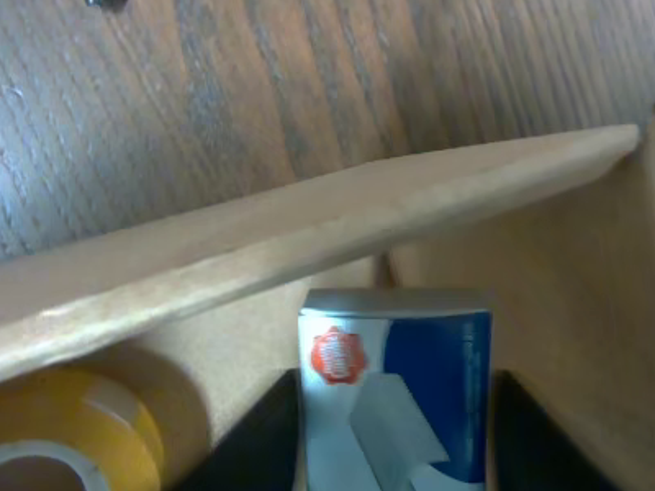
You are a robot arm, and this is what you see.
Depth-wise, along the approach, the tape roll at (59, 414) lies in front of the fingers by 1.1 cm.
To be aimed dead at the tape roll at (59, 414), I should move in my camera view down.
The side offset from the fingertips to the tape roll at (59, 414) works out to 7.0 cm left.
In camera coordinates, the box at (395, 342) has a depth of 7.9 cm.
The alignment correction needed for the box at (395, 342) in the end effector's frame is 0.1 cm right and 2.0 cm up.
